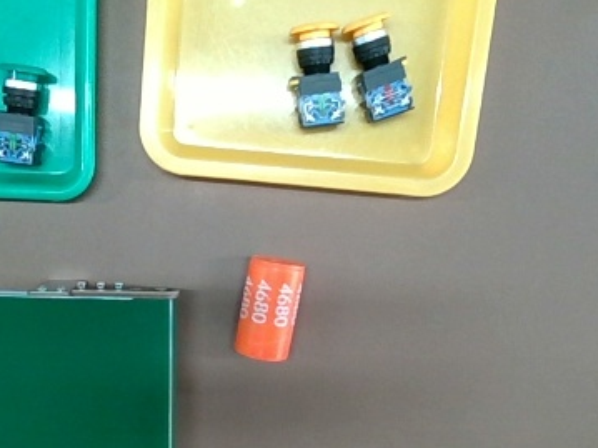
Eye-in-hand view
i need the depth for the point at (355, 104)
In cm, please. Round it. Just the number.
55
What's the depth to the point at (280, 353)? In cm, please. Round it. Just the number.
53
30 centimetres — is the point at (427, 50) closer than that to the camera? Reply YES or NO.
NO
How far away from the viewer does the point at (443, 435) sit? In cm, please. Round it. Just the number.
58
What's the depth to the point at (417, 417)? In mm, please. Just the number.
579
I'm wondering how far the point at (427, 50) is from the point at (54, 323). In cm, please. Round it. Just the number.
37
